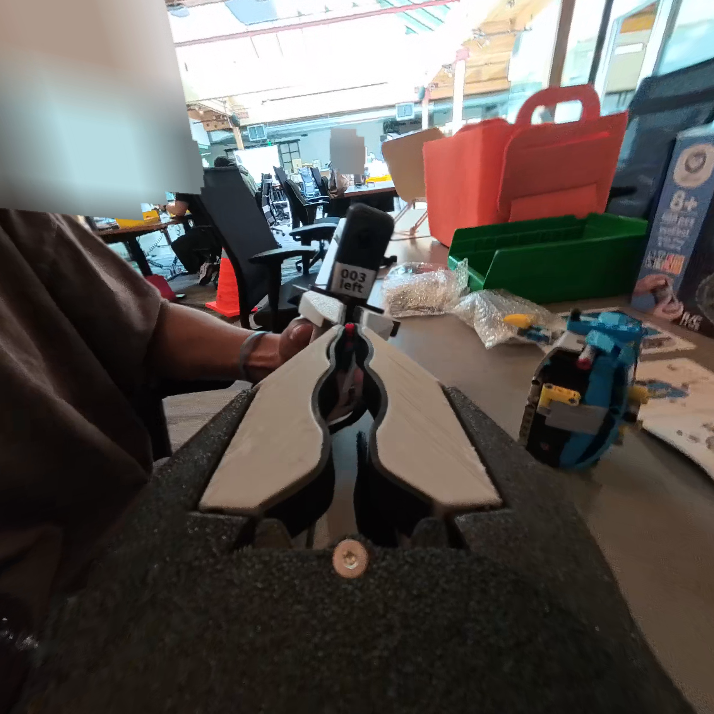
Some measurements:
> Depth of the spot at (95, 521) from the viewer (inches)?
11.3 inches
> Depth of the spot at (501, 410) from the viewer (inches)?
12.9 inches
> Depth of the spot at (324, 301) from the viewer (inches)?
7.5 inches
> Depth of the spot at (177, 495) from the viewer (inches)?
2.6 inches
> Depth of the spot at (488, 39) from the viewer (inches)?
199.1 inches
> Depth of the spot at (150, 517) from the viewer (inches)?
2.4 inches
> Using depth, how far is the spot at (324, 301) from the spot at (501, 410) (inches)?
9.3 inches
